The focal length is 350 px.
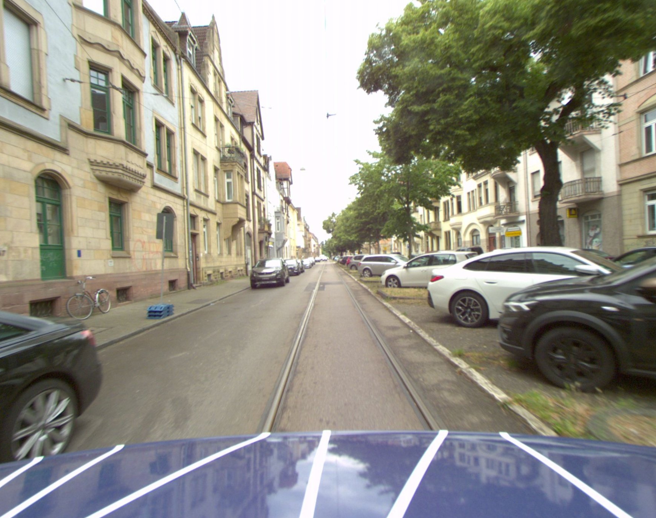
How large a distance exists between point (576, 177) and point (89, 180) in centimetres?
2402

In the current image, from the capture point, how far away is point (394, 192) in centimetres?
1594

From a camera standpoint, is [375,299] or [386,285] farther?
[386,285]

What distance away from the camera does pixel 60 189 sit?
30.4 feet

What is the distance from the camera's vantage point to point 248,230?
30.7 meters

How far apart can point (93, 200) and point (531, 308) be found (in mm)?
11755

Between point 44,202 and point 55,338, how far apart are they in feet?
27.1

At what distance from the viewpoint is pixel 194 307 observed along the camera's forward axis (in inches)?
495

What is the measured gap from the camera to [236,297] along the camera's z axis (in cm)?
1559

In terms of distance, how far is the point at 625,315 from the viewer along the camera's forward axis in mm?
3132

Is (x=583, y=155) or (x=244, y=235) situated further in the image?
(x=244, y=235)

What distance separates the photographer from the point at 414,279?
1296 cm

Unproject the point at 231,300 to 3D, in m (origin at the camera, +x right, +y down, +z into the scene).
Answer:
(-4.04, 1.75, 14.47)

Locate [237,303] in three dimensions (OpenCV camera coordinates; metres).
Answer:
(-3.54, 1.74, 13.44)

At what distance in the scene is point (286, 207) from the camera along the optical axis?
188 ft

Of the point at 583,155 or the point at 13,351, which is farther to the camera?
the point at 583,155

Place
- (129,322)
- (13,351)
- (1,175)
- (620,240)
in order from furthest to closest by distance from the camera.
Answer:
(620,240), (129,322), (1,175), (13,351)

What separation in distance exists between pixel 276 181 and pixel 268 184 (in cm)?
726

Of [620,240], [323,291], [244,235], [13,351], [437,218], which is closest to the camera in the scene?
[13,351]

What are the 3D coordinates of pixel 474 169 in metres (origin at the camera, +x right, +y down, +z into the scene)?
(4.31, -2.62, 10.16)

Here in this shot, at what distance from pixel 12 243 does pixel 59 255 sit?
1687 mm

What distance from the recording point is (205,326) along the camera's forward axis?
9058mm

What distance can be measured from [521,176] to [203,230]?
2297cm
